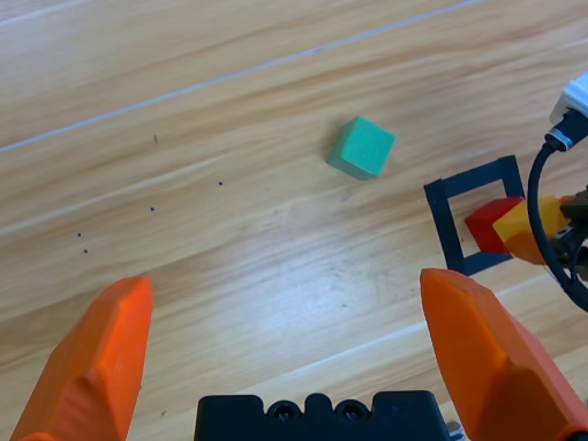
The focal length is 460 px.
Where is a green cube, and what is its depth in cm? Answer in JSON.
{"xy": [360, 147], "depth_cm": 39.4}
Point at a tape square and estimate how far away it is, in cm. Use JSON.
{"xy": [444, 214], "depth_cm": 45.2}
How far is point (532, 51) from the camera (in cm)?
44.8
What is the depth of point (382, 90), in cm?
43.3
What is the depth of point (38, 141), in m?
0.399
